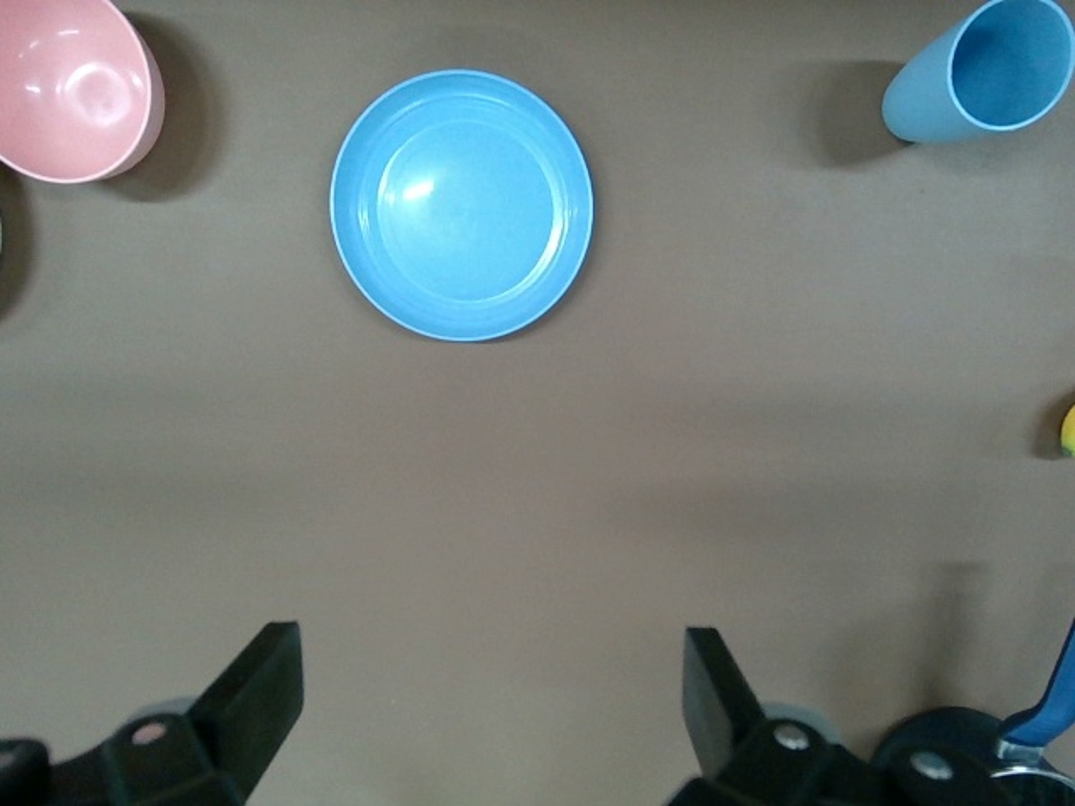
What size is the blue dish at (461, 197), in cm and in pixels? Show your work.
Actual size ≈ 19.9 cm
Edge pixels: (461, 71), (461, 340)
Apparent size = 340 − 71 = 269 px
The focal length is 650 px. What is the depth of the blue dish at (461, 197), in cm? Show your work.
Distance from the camera = focal length × actual size / apparent size = 650 × 19.9 / 269 = 48.1 cm
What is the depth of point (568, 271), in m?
0.508
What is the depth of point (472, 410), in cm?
54.7
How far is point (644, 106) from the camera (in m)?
0.498
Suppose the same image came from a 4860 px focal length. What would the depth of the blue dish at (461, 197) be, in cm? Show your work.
Distance from the camera = focal length × actual size / apparent size = 4860 × 19.9 / 269 = 359.5 cm
